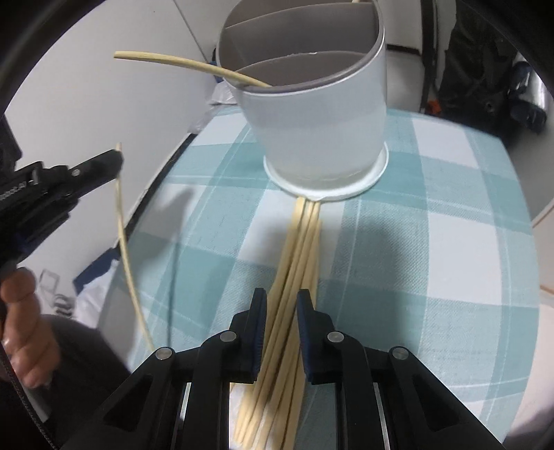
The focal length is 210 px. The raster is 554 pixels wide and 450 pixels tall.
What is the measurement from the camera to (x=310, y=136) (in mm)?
108

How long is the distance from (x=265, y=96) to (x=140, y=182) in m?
0.987

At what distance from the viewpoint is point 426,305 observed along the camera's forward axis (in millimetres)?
111

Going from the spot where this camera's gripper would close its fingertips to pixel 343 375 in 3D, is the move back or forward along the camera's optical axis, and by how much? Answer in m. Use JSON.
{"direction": "back", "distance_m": 0.073}

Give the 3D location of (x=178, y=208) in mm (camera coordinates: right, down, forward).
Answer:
(-111, -33, 205)

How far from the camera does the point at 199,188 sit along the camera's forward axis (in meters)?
0.210

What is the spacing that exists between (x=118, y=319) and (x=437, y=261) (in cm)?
29.2

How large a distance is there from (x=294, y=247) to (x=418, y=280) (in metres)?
0.091

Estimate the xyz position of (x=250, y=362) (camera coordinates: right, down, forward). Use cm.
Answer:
(-1.2, 4.4, 6.8)

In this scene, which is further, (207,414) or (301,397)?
(301,397)

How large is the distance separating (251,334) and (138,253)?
18.4cm

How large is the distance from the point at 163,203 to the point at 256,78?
182mm

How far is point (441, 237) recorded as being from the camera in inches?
5.00

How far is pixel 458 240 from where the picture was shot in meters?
0.121

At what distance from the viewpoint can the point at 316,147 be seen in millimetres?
115

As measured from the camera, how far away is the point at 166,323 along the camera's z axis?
14.9 cm

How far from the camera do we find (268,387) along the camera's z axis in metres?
0.111

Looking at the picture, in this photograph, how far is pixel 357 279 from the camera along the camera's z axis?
13.2cm

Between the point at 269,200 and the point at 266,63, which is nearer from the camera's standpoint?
the point at 266,63

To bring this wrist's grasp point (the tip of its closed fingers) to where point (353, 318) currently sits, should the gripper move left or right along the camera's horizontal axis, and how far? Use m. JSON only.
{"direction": "right", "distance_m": 0.043}

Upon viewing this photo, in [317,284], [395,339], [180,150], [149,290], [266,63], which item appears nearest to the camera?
[266,63]

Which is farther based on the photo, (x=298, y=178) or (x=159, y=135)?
(x=159, y=135)

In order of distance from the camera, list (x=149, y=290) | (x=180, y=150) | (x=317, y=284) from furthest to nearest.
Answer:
(x=180, y=150)
(x=149, y=290)
(x=317, y=284)

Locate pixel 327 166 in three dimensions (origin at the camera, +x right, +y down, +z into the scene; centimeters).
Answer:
(2.8, -4.7, 13.0)

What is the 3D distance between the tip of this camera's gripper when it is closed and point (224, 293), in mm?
49

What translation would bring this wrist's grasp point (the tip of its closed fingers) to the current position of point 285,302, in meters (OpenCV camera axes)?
(0.000, 0.004, 0.005)

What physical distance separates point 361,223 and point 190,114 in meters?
1.149
